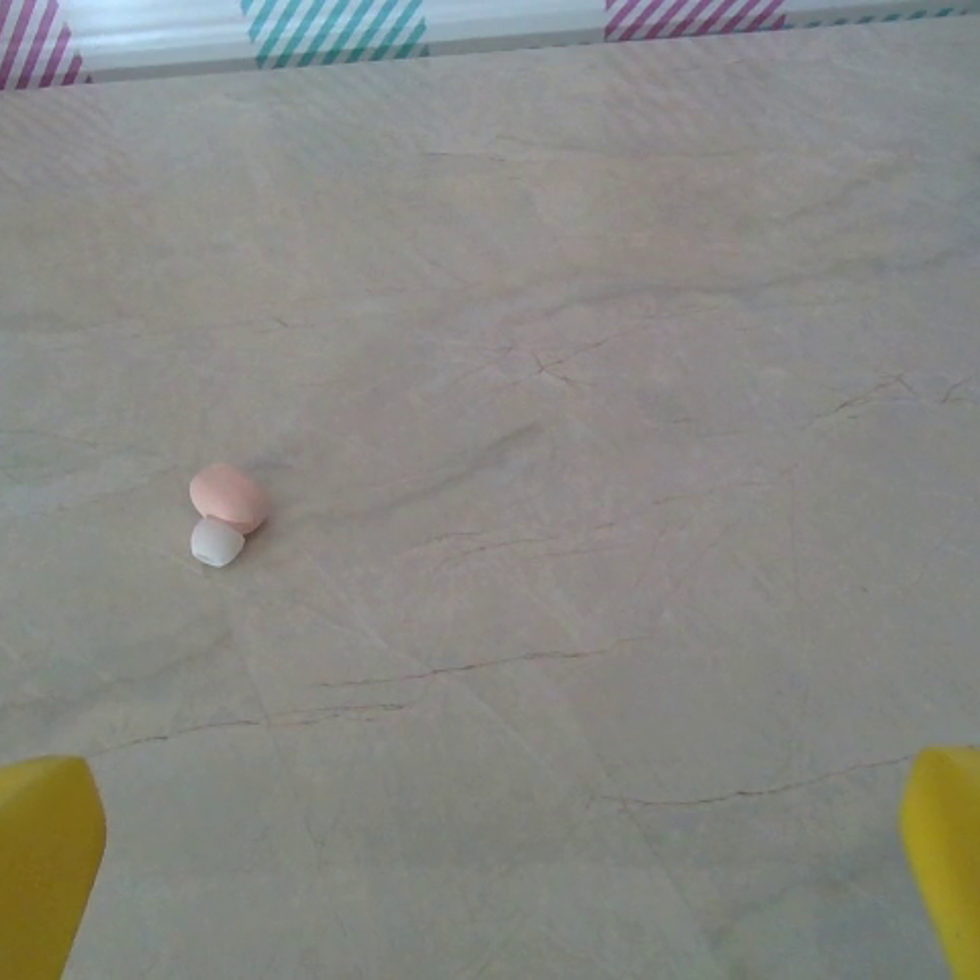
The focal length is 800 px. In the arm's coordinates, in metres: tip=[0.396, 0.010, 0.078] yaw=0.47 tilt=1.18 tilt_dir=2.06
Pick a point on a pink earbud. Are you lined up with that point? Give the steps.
Pink earbud: pixel (225, 505)
Spot straight below the gripper: (522, 933)
Error right in the picture ≈ -0.069 m
Error up in the picture ≈ 0.093 m
Picture right, in the arm's axes = (cos(yaw), sin(yaw)) = (cos(0.47), sin(0.47)) = (0.892, 0.453)
Picture up, in the arm's axes = (-sin(yaw), cos(yaw)) = (-0.453, 0.892)
Move = error right × picture right + error up × picture up = -0.069 × (0.892, 0.453) + 0.093 × (-0.453, 0.892) = (-0.104, 0.052) m
Target = tip + move = (0.396, 0.010) + (-0.104, 0.052) = (0.292, 0.062) m
Distance to move = √((-0.104)² + 0.052²) = 0.116 m
Lined up (within 0.02 m)? 0.116 ≥ 0.02, so no
